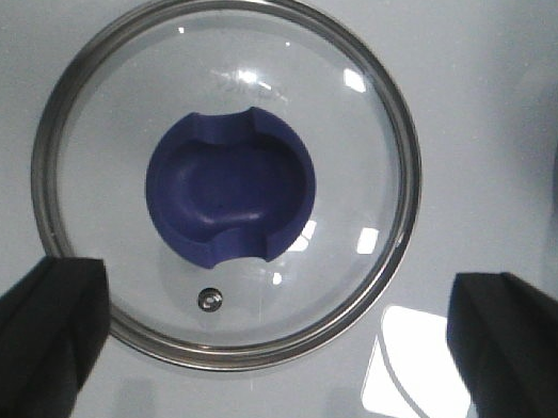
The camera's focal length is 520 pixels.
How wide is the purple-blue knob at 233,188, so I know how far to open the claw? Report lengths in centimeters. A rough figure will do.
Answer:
6cm
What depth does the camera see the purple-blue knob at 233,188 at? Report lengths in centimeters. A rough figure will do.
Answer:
19cm
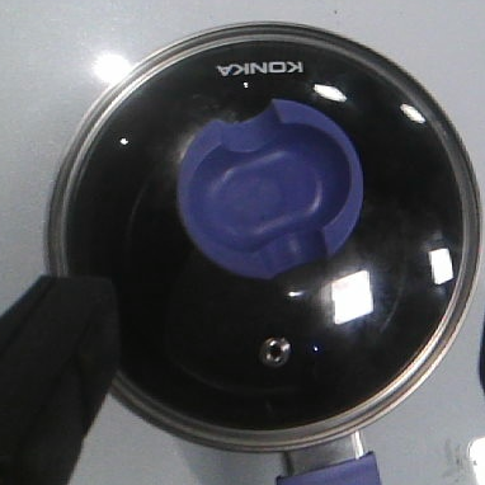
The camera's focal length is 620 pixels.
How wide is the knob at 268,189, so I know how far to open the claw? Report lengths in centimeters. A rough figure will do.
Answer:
6cm
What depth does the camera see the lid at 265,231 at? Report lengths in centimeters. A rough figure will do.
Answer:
20cm
